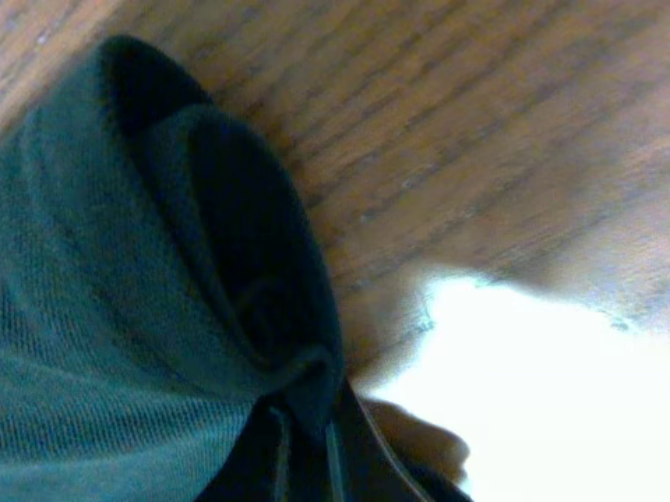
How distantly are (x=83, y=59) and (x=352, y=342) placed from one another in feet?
0.237

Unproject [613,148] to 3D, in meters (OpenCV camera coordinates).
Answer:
(0.042, -0.016, 0.071)

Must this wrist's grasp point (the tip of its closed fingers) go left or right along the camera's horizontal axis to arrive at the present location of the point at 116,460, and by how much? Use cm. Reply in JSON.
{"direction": "left", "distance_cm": 4.3}

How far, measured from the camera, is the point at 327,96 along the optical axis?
0.073 metres

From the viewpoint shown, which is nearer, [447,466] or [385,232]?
[385,232]

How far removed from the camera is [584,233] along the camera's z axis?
0.077m

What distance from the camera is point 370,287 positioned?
0.086 m

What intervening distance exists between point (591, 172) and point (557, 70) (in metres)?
0.017

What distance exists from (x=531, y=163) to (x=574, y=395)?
0.154 ft

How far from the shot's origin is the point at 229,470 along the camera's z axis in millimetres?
60

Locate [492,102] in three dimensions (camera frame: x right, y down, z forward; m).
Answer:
(0.024, -0.023, 0.070)

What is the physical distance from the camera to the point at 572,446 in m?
0.094

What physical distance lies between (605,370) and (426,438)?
3.8cm

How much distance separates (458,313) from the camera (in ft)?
0.281

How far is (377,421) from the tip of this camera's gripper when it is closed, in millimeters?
16

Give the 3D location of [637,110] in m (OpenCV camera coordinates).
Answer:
(0.044, -0.020, 0.068)

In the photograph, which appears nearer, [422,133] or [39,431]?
[422,133]

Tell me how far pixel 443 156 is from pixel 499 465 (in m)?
0.068

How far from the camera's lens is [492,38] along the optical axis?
2.63 inches

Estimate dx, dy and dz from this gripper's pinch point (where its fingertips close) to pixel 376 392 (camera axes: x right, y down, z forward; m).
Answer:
(0.015, -0.005, 0.001)

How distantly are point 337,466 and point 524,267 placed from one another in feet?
0.149

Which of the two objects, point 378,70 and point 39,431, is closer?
point 378,70

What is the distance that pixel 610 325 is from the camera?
83 millimetres

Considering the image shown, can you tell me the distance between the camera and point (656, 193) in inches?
2.86
